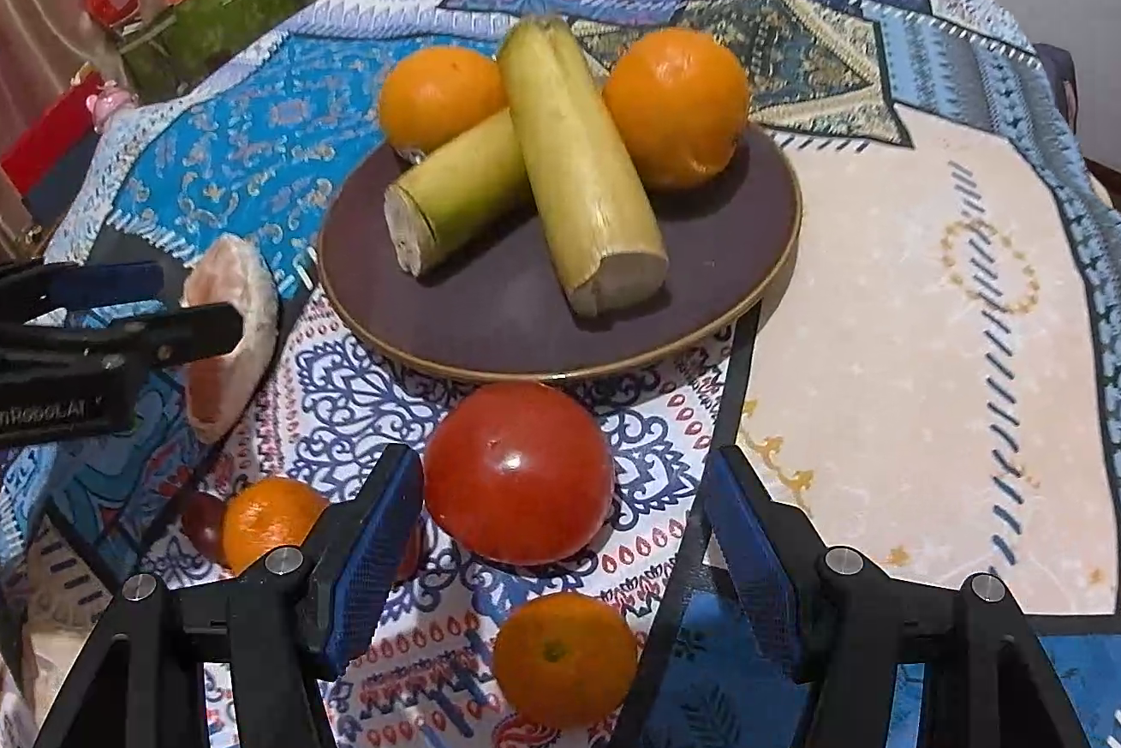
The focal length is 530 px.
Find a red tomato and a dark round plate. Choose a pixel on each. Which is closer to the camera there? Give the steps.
Red tomato: pixel (521, 471), depth ≈ 11.5 cm
Dark round plate: pixel (688, 274), depth ≈ 17.9 cm
Compare the depths: 11.5 < 17.9
Closer to the camera: red tomato
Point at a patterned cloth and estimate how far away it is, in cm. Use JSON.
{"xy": [919, 291], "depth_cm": 17.1}
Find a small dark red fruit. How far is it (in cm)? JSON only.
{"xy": [204, 523], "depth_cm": 13.9}
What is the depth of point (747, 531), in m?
0.083
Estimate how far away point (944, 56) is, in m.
0.282
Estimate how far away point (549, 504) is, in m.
0.115
